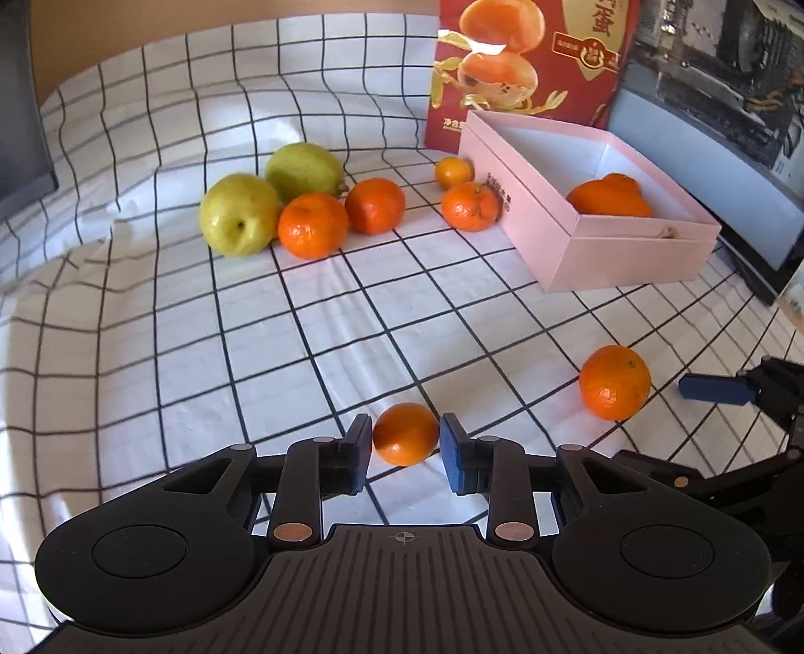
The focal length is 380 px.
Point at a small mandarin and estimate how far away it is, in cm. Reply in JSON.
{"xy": [405, 434], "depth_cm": 13.8}
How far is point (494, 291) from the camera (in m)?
0.253
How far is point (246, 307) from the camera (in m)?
0.229
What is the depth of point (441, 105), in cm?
35.9
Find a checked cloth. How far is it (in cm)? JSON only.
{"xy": [201, 352], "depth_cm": 20.3}
